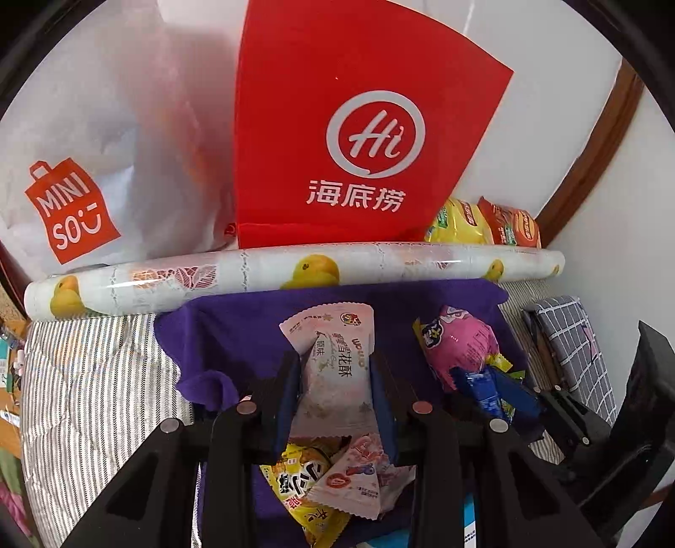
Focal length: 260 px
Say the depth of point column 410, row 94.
The camera is 14.9 cm from point column 410, row 94.
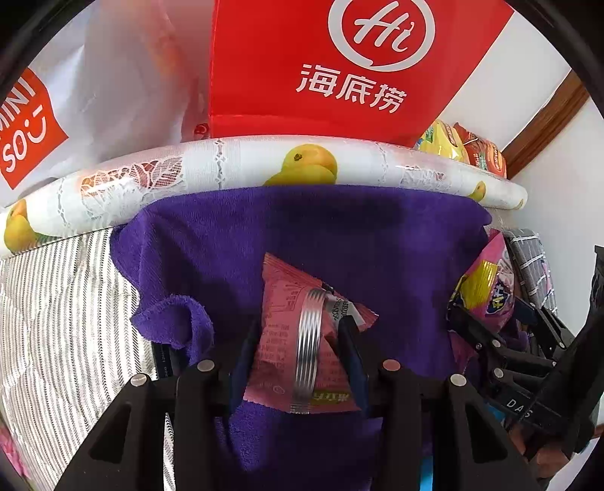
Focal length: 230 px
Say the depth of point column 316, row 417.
The camera is 12.7 cm from point column 316, row 417.
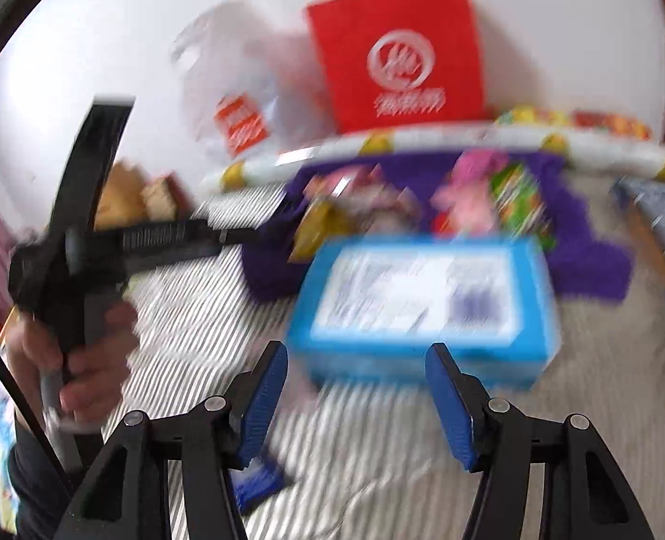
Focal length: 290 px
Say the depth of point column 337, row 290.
The camera is 18.4 cm from point column 337, row 290.
